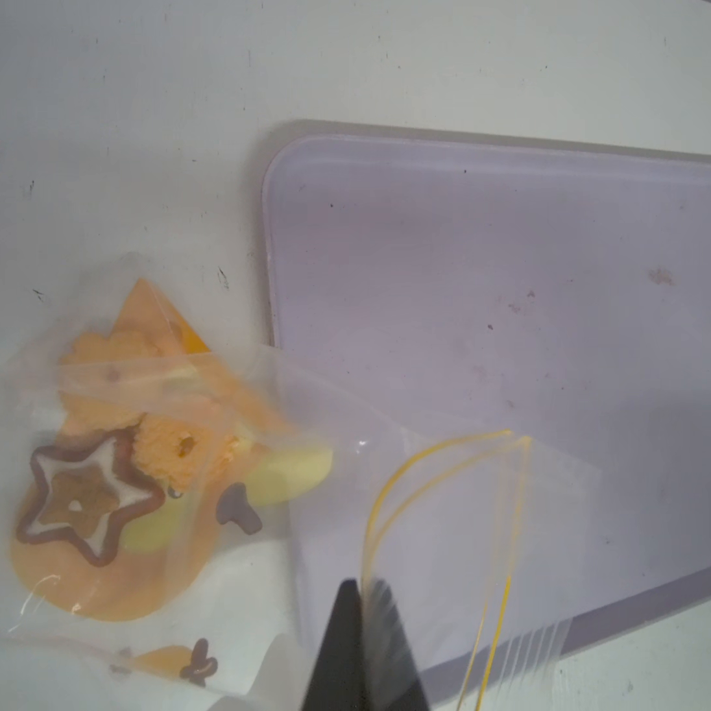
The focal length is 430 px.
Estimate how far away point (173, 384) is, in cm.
19.3
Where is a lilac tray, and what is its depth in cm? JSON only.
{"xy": [547, 293], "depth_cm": 28.0}
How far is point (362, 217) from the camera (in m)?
0.243
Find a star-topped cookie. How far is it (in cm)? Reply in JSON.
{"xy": [93, 490], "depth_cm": 18.3}
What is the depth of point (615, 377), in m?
0.291
